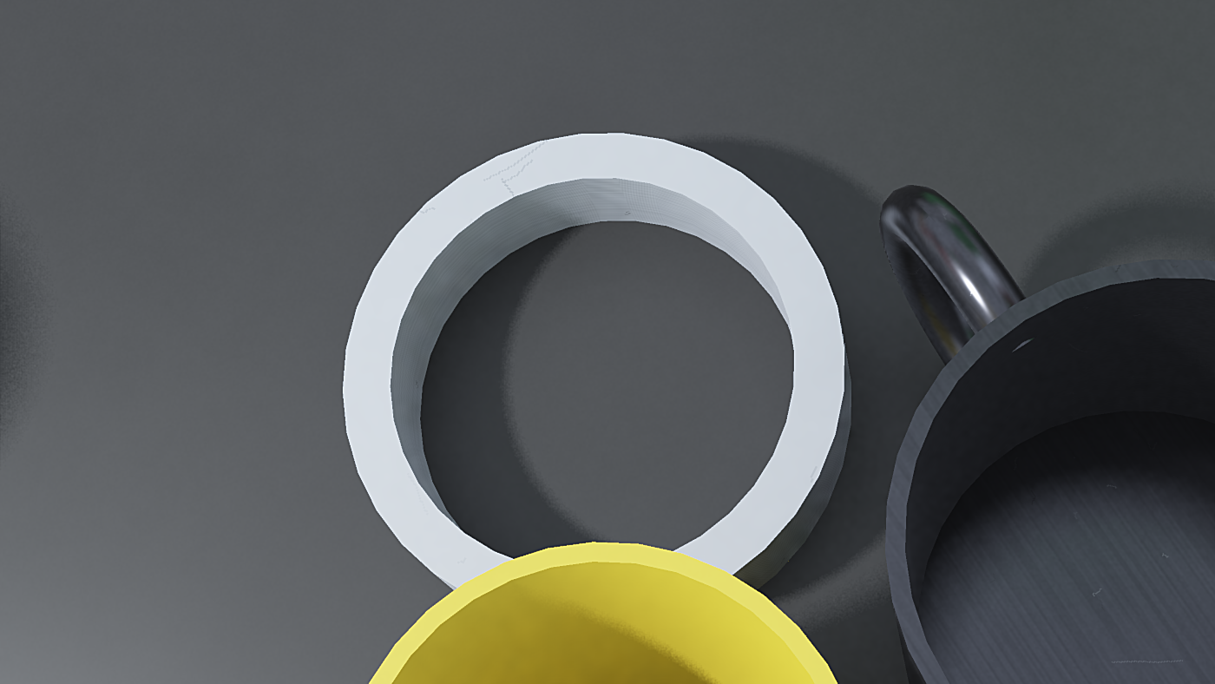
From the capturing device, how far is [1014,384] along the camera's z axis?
0.38 m

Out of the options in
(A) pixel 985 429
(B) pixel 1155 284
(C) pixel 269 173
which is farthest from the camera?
(C) pixel 269 173

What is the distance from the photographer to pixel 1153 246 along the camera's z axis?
1.419ft

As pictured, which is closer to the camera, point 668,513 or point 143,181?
point 668,513

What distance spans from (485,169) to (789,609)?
0.10 meters

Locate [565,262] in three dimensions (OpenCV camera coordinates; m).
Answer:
(-0.008, -0.016, 0.450)

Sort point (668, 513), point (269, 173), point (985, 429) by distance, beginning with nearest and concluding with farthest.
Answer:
point (985, 429), point (668, 513), point (269, 173)

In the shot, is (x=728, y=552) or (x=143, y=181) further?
(x=143, y=181)

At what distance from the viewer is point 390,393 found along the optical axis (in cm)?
42.3

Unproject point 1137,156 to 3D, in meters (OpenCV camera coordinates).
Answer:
(0.103, -0.036, 0.438)

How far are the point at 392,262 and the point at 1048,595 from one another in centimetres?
13.8

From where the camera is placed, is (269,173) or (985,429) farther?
(269,173)

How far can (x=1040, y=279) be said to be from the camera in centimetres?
43.4

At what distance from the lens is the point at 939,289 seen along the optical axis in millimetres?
403

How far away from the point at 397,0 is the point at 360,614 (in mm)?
130

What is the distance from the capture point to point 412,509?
0.41 metres

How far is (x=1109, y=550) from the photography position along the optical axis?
1.355 ft

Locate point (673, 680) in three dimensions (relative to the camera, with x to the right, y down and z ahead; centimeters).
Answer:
(1.2, 5.9, 39.6)

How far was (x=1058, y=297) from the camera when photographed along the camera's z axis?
1.139 ft

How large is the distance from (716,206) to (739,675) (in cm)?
9.4

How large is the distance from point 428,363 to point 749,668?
0.367ft

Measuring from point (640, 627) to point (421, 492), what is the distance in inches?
2.52

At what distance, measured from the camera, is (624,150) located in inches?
16.90
